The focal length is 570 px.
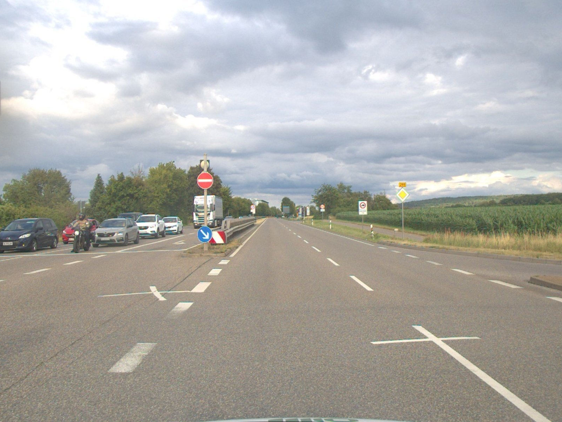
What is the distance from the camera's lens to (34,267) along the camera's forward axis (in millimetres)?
18379

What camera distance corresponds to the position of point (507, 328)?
26.4 feet

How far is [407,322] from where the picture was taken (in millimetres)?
8493

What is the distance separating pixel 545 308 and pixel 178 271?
30.5 feet

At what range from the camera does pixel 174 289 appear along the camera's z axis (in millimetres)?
11800

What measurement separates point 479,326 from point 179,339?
4261 mm

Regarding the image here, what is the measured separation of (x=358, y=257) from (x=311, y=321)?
13.0 metres

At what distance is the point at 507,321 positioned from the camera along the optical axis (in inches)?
337

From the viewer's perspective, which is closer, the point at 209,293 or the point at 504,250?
the point at 209,293

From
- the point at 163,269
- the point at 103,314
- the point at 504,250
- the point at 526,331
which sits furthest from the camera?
the point at 504,250

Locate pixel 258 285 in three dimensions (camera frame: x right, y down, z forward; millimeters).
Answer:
(-511, 1604, 12909)

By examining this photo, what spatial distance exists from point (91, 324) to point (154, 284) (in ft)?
14.7

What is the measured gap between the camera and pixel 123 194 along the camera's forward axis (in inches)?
2715

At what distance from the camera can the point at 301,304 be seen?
10075 millimetres

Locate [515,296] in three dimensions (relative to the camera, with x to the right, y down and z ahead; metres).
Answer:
(4.84, 1.68, 11.69)

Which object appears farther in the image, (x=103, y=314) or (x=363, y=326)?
(x=103, y=314)

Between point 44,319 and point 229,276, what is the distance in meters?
6.02

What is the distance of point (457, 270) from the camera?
55.2ft

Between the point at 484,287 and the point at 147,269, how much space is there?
915 cm

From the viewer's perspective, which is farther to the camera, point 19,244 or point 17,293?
point 19,244

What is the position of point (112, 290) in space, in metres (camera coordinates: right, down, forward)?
(-3.53, 1.59, 11.95)

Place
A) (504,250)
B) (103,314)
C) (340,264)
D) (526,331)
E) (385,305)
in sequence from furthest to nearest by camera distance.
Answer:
(504,250) > (340,264) > (385,305) > (103,314) > (526,331)

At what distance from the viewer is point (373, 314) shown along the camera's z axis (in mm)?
9113
